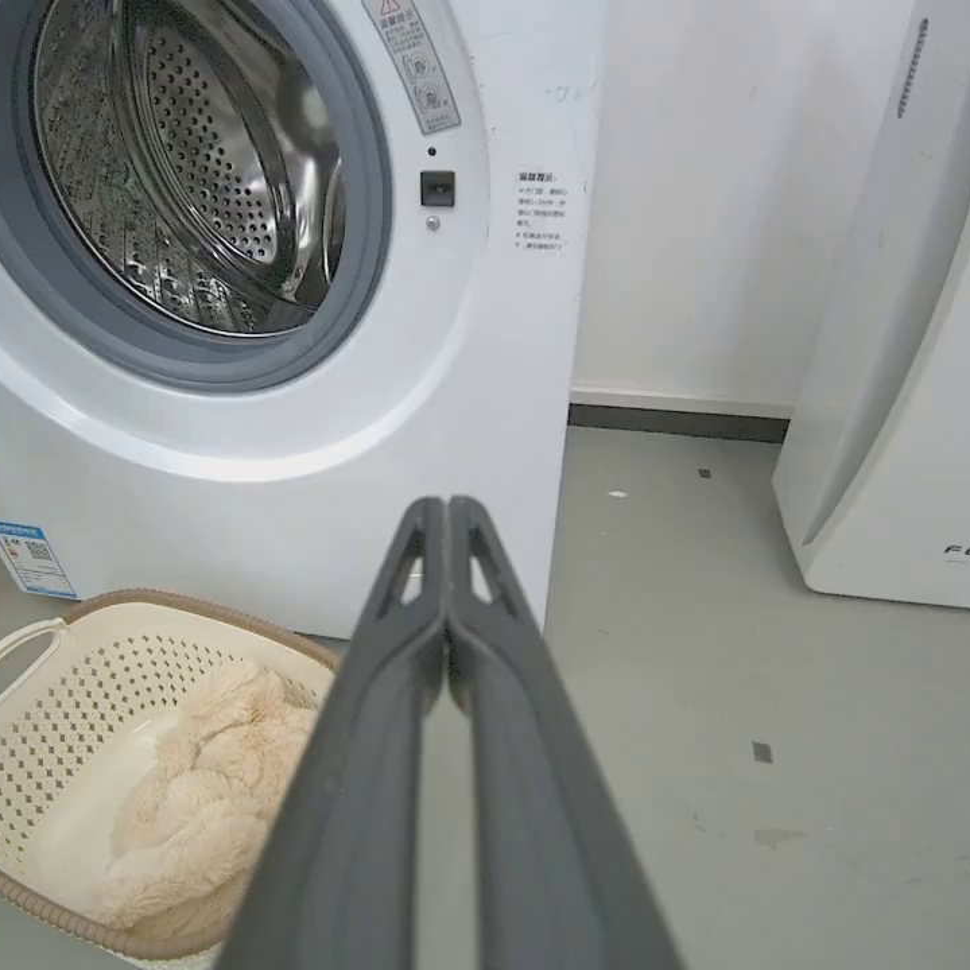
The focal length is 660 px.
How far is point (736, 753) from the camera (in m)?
0.618
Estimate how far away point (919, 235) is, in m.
0.549
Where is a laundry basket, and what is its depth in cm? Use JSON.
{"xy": [33, 763], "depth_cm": 55.7}
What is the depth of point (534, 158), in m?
0.389
